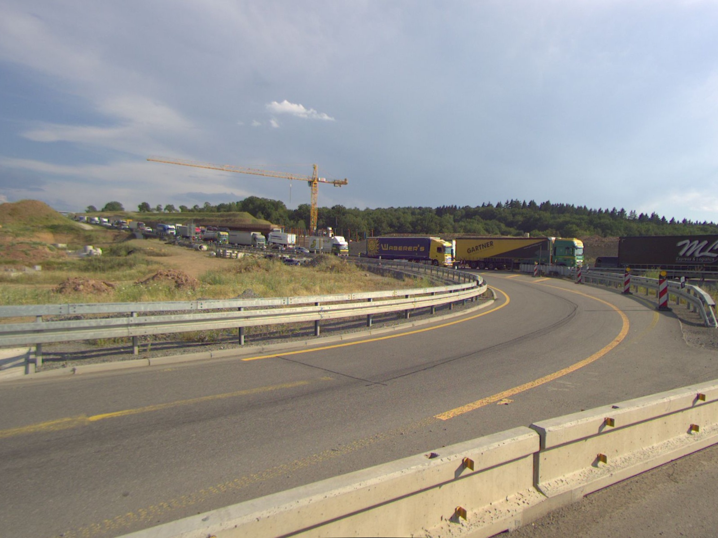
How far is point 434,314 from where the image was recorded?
13566mm

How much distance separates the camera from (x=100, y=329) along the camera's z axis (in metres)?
7.33

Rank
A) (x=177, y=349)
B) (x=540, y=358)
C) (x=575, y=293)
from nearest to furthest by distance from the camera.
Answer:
1. (x=540, y=358)
2. (x=177, y=349)
3. (x=575, y=293)

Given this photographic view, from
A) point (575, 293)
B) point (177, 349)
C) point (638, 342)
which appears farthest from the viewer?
point (575, 293)

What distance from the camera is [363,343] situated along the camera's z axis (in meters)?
9.12

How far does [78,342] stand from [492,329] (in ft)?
29.7

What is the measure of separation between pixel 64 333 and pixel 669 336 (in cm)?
1196

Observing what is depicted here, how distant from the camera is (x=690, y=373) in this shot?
247 inches

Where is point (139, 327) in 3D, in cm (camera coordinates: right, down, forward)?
(-373, 95, 768)

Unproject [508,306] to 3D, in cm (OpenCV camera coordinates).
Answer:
(583, 142, 1695)

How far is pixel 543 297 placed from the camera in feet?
68.7

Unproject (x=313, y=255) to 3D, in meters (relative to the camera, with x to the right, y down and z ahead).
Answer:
(-6.34, -1.86, 62.56)

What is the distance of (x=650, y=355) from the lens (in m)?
7.68

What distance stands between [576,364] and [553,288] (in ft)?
70.6

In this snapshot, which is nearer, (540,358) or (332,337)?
(540,358)

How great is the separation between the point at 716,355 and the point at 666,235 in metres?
40.8

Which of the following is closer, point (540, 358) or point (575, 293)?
point (540, 358)

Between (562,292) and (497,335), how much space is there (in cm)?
1651

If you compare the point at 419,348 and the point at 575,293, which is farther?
the point at 575,293

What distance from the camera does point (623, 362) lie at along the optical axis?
7.01 meters

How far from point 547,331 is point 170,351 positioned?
27.3 feet

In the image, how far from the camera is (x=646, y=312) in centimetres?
1474

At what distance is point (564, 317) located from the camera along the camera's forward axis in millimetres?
13865
